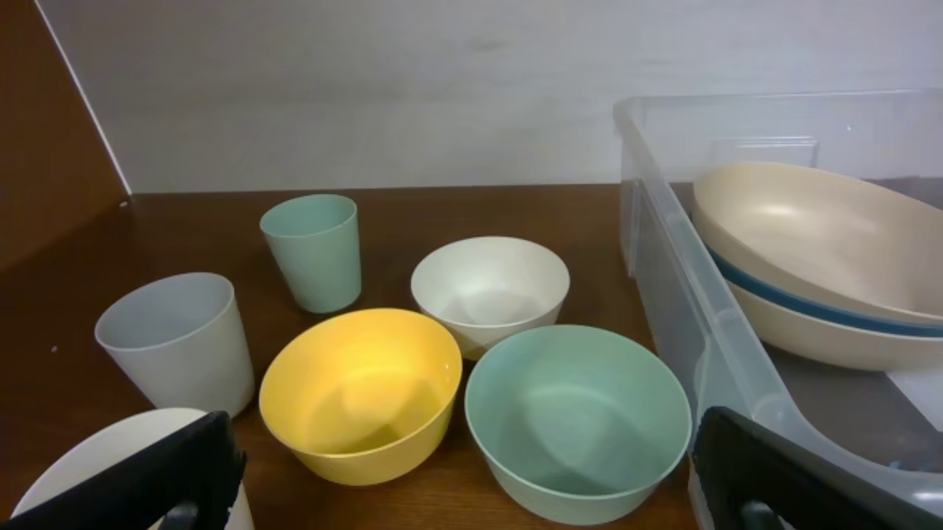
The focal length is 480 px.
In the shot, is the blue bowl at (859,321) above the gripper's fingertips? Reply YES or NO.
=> YES.
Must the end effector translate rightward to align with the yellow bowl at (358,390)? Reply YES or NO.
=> NO
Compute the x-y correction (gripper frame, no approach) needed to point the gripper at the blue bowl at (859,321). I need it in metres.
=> The sideways and vertical offset from the gripper's axis to the blue bowl at (859,321) is 0.221 m to the right and 0.075 m down.
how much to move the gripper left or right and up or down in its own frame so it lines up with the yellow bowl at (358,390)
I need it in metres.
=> It's 0.074 m to the left and 0.137 m down.
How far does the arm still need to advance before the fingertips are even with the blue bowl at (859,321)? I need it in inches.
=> Around 6.3 in to go.
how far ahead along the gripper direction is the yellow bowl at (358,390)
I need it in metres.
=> Around 0.172 m forward.
